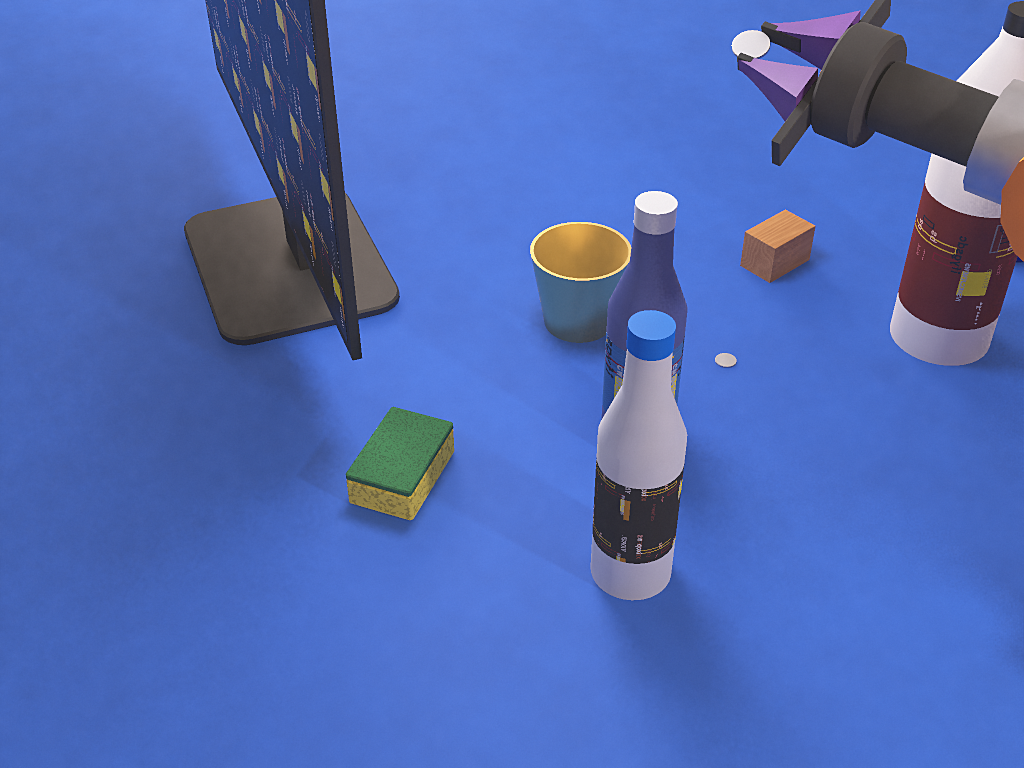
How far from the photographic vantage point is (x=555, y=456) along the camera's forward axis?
1.043 m

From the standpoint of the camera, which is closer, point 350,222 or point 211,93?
point 350,222

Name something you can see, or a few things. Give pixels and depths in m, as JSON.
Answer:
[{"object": "sponge", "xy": [400, 463], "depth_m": 0.990}]

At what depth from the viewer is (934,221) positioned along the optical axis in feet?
3.463

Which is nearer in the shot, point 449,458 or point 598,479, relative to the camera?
point 598,479

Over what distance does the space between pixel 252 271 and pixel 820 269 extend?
54.6 centimetres

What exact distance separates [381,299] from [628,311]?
12.58 inches

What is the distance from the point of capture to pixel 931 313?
1.100 meters

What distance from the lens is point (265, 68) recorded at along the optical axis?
1054mm

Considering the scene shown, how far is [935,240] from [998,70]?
0.151m

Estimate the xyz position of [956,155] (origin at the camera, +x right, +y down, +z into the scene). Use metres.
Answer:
(0.252, -0.129, 0.725)

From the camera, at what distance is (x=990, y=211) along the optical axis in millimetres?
1022

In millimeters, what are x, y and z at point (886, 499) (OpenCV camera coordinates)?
(294, 91, 1005)

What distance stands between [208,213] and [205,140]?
0.544 ft

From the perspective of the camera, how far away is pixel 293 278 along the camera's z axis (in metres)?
1.212

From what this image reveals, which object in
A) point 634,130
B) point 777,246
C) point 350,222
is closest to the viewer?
point 777,246

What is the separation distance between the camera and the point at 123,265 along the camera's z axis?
124.6 cm

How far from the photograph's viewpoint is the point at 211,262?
1.232 meters
